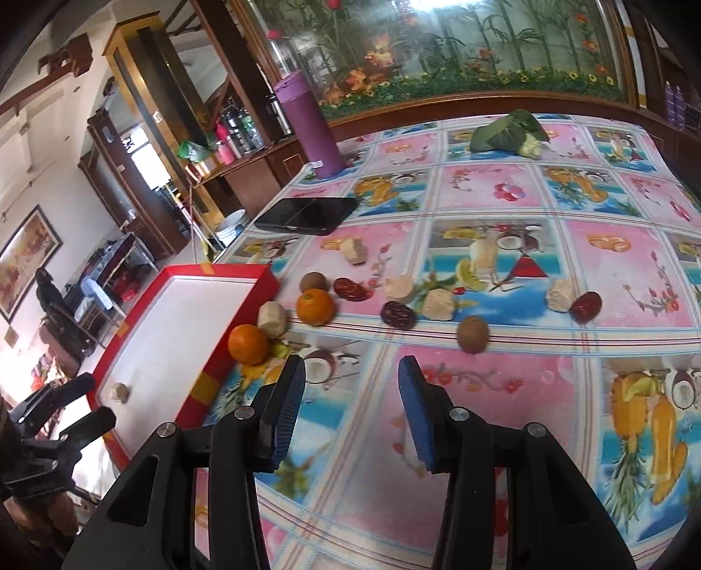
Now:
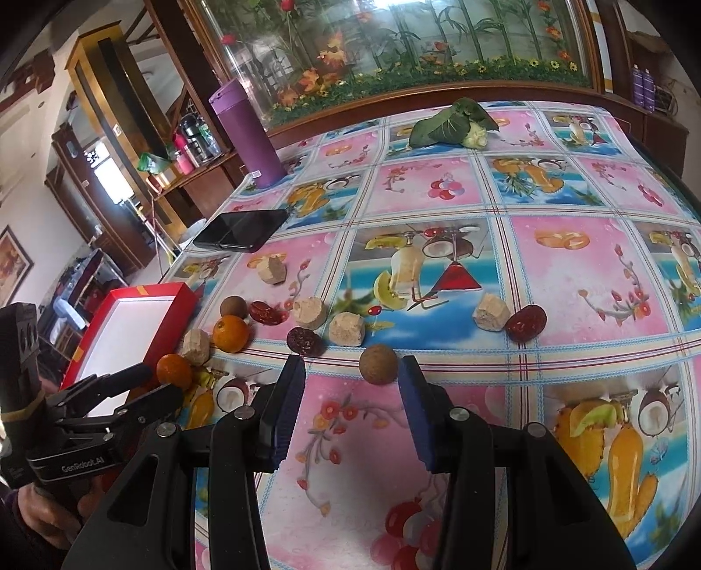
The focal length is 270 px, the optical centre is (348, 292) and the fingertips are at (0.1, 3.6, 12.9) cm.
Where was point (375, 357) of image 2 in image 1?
[473, 327]
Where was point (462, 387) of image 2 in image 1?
[539, 356]
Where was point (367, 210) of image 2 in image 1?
[439, 205]
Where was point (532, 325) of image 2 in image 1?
[592, 308]
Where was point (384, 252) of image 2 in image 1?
[462, 242]
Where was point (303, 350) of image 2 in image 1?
[399, 321]
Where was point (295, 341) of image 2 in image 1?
[391, 313]
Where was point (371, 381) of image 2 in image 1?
[466, 349]
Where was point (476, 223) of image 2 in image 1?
[539, 223]
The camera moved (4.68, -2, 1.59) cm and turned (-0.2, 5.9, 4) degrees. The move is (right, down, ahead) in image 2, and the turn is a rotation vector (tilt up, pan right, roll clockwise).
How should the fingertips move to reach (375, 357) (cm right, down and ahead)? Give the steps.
Same point in image 1: (473, 327)
Lens distortion: too large to triangulate
Depth by eye ≈ 14.3 cm
Right of the camera = (x - centre x) · depth / focal length = (375 - 348) · 14.3 / 270 = 1.4 cm
Down from the camera = (y - centre y) · depth / focal length = (357 - 292) · 14.3 / 270 = 3.4 cm
Offset = (right, down, depth) - fingertips = (1.4, 3.4, 14.3) - (0.1, 3.6, 12.9) = (1.3, -0.2, 1.4) cm
If I closed now, would that point be between the fingertips? maybe
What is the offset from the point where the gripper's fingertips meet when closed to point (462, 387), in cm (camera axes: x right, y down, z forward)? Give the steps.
Same point in image 1: (539, 356)
Lens distortion: large, but it mostly cancels out here
With the camera's turn undone = (539, 356) rotated by (0.2, -5.9, -4) degrees = (503, 339)
Shift in y = 339 - 387 = -48 px
Pixels from centre = 339 - 292 = 47 px
Depth = (focal length · move down - pixels from centre · move ahead) / shift = (270 · (-2) - 47 · 1.59) / (-48) = (-540 - 74.73) / (-48) = -614.73 / (-48) = 12.8 cm
Right of the camera ≈ 6.0 cm
Down from the camera ≈ 5.0 cm
Offset = (right, down, depth) - fingertips = (6.0, 5.0, 12.8) - (0.1, 3.6, 12.9) = (5.9, 1.4, -0.1) cm
If I closed now, would that point be between the fingertips? no
